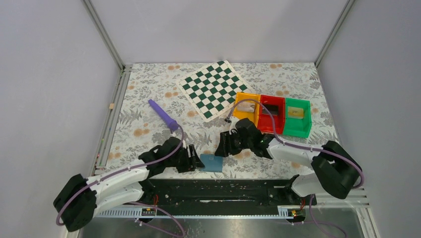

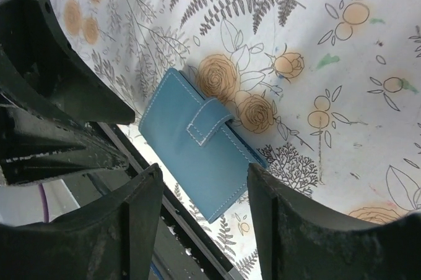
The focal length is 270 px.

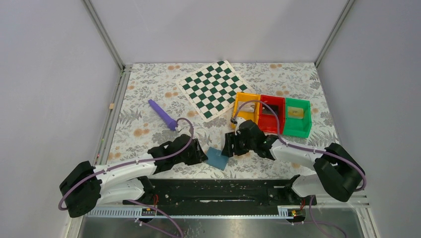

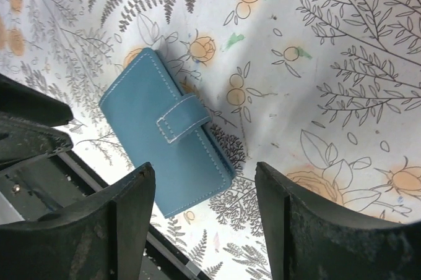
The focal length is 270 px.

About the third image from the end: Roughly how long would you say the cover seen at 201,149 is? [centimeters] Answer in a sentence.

The longest side of the cover seen at 201,149 is approximately 10.5 centimeters.

